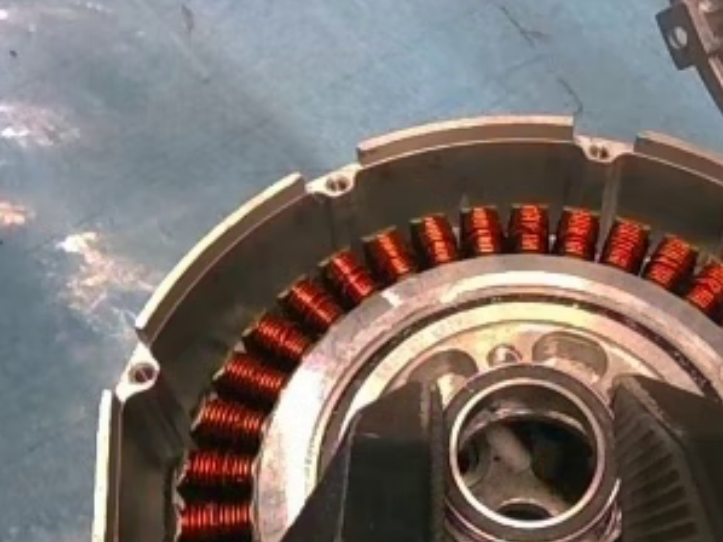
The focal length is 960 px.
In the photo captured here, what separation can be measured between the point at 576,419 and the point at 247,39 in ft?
0.365

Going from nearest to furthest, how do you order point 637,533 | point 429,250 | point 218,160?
point 637,533
point 429,250
point 218,160

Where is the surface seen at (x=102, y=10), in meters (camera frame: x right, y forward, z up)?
(-0.051, 0.192, 0.051)

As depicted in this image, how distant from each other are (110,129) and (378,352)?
8.5 centimetres

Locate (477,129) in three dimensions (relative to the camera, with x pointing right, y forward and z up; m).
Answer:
(0.015, 0.121, 0.018)

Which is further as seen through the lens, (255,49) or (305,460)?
(255,49)

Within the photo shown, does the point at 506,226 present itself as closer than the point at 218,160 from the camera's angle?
Yes

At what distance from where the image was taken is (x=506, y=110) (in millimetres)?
174

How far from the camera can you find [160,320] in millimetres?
112

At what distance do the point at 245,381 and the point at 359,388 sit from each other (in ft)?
0.044

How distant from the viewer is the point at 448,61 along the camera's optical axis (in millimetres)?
181

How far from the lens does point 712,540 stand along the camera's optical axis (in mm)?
69

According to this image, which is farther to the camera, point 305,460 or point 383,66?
point 383,66

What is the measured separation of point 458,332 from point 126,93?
0.094 meters

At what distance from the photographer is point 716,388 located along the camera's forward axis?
106 mm

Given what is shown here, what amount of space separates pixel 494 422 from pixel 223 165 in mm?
81

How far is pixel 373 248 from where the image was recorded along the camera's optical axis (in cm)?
12.2

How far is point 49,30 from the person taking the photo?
7.44 inches

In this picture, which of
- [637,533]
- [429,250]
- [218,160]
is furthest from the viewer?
[218,160]

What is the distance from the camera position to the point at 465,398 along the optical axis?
106 mm

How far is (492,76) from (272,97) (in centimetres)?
4.1

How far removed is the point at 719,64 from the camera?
0.376 ft

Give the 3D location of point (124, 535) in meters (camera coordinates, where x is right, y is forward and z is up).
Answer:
(-0.026, 0.104, -0.029)
